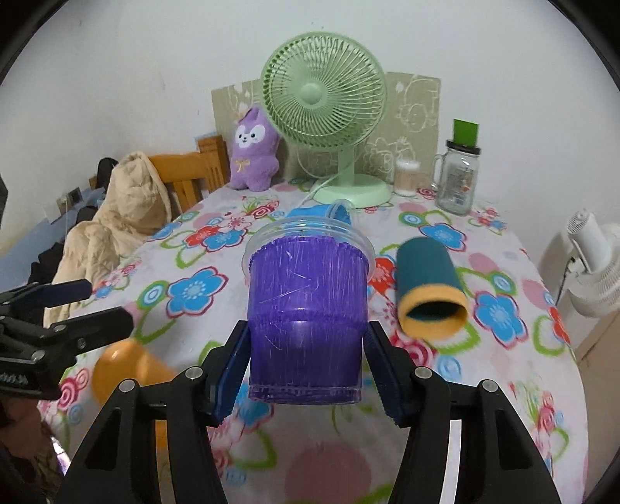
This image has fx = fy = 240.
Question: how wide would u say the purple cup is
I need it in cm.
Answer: Something like 5.5 cm.

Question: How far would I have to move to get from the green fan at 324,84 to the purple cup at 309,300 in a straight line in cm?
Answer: Somewhere around 33.5 cm.

